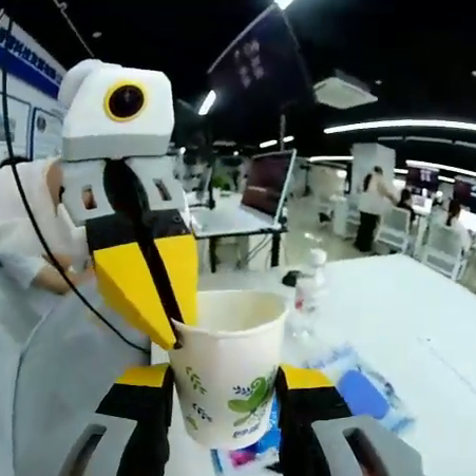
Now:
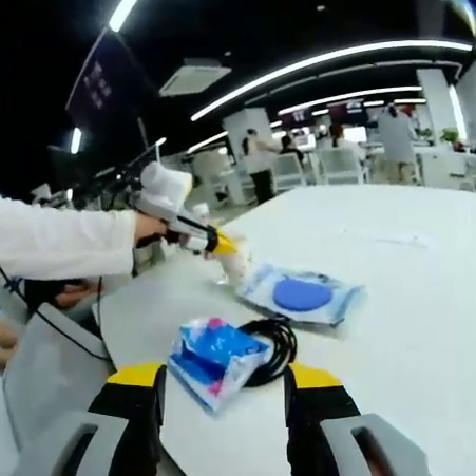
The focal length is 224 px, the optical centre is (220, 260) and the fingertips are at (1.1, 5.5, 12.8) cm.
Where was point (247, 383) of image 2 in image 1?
[270, 466]
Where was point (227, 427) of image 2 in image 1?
out of view
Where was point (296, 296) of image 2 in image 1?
[357, 396]
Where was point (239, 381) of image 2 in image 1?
[263, 461]
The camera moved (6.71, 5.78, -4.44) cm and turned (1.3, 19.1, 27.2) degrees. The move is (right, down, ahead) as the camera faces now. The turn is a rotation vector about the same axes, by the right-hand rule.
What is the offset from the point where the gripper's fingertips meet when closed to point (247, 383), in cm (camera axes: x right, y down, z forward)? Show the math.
In image 1: (270, 466)
Lens distortion: too large to triangulate
Depth ≈ 24.3 cm
Right of the camera ≈ 3.3 cm
Down from the camera ≈ 15.1 cm
Offset = (right, down, depth) − fingertips = (3.3, 15.1, 24.3) − (1.1, 5.5, 12.8) = (2.2, 9.6, 11.5) cm
If I closed now, would that point be between the fingertips? no
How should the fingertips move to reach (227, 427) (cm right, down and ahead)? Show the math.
In image 1: out of view, so can't triangulate
Depth ≈ 19.9 cm
Right of the camera ≈ 0.8 cm
Down from the camera ≈ 18.8 cm
Offset = (right, down, depth) − fingertips = (0.8, 18.8, 19.9) − (1.1, 5.5, 12.8) = (-0.3, 13.3, 7.1) cm
If I closed now, would that point be between the fingertips? no
